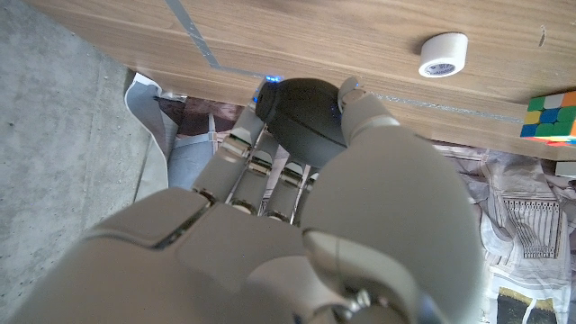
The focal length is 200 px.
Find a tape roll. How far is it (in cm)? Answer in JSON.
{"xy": [443, 57], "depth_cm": 20.0}
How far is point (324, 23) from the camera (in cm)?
21.7
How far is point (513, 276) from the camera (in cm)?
65.5
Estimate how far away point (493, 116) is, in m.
0.39
